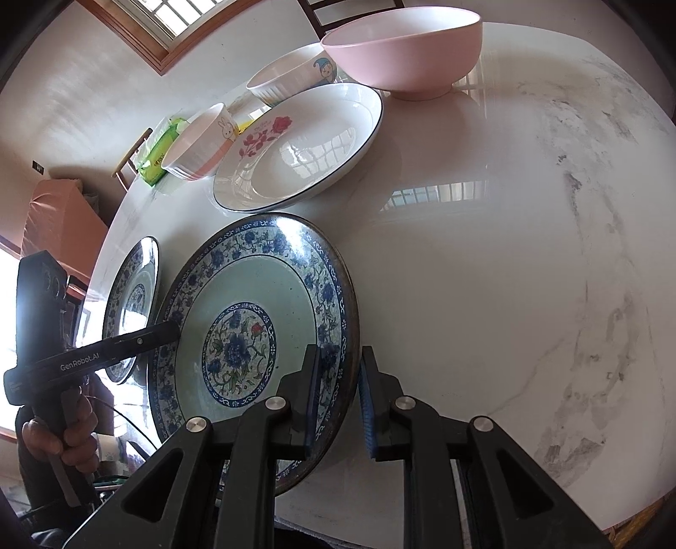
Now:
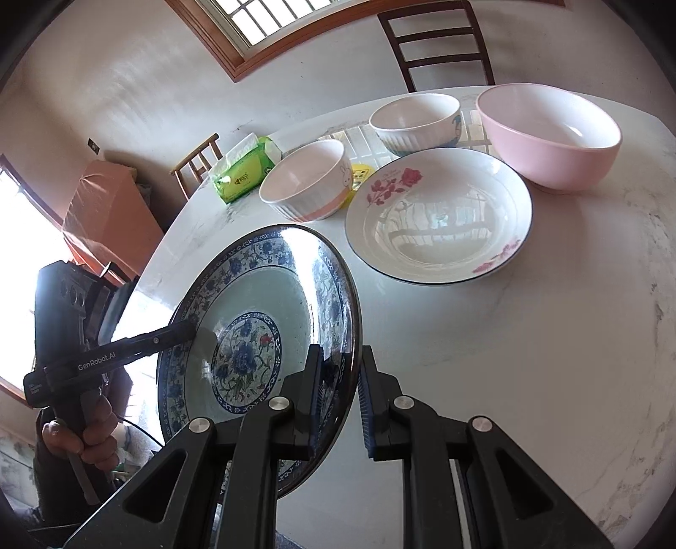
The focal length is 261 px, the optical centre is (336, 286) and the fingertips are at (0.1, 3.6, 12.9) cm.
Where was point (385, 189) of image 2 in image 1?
[257, 141]
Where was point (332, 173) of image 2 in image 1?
[211, 129]
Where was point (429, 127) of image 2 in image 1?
[292, 74]
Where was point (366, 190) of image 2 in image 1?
[239, 145]
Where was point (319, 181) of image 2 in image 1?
[199, 138]
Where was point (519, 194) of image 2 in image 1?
[373, 106]
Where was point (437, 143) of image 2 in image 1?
[306, 86]
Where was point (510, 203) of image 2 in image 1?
[369, 119]
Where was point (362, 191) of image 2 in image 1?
[236, 147]
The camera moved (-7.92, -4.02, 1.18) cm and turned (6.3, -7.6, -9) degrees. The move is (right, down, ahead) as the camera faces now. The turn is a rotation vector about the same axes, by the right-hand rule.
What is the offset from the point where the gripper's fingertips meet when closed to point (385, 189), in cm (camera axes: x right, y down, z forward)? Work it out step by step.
In image 1: (257, 141)
Lens distortion: too large to triangulate
Depth: about 25.6 cm
Right of the camera: about 5.2 cm
Down from the camera: about -10.2 cm
Offset = (right, down, depth) - fingertips = (5.2, -10.2, 25.6) - (0.1, 3.6, 12.9) = (5.1, -13.8, 12.7) cm
Would closing now pinch that exact spot? no
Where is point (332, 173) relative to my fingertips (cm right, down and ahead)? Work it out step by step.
In image 1: (211, 129)
Lens distortion: too large to triangulate
Depth: about 24.6 cm
Right of the camera: about -0.4 cm
Down from the camera: about -11.5 cm
Offset = (right, down, depth) - fingertips = (-0.4, -11.5, 24.6) - (0.1, 3.6, 12.9) = (-0.5, -15.1, 11.7) cm
Would closing now pinch that exact spot? no
